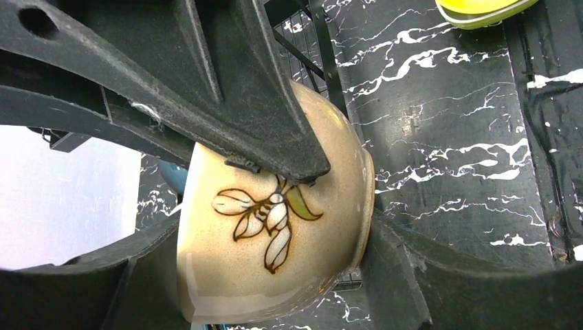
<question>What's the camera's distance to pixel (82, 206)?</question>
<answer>Around 24.0 in.</answer>
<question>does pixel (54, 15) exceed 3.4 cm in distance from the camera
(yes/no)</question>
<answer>Yes.</answer>
